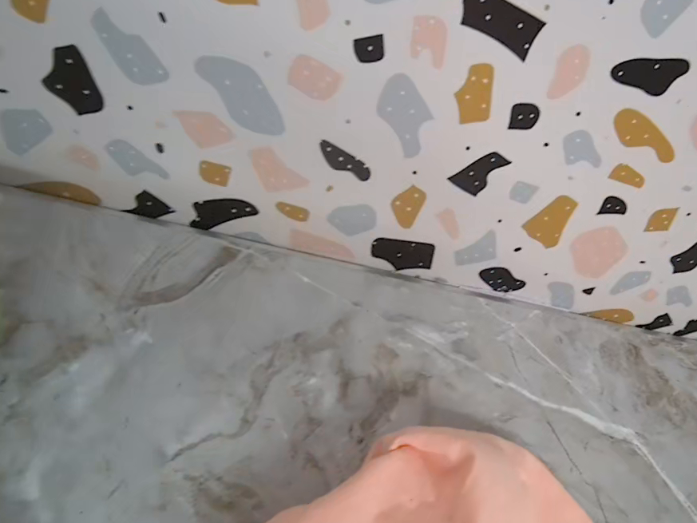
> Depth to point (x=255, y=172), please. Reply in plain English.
Approximately 42.3 centimeters.
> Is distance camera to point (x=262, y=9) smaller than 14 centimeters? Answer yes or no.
no
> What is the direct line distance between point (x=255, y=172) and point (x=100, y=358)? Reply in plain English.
Estimated: 15.9 centimeters.
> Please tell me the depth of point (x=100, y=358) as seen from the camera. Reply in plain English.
Maybe 35.4 centimeters.
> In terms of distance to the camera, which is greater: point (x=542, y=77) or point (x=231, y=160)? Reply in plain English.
Probably point (x=231, y=160).
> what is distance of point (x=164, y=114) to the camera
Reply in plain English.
Looks like 39.2 centimeters.
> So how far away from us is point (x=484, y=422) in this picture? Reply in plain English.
It's about 39.3 centimeters away.
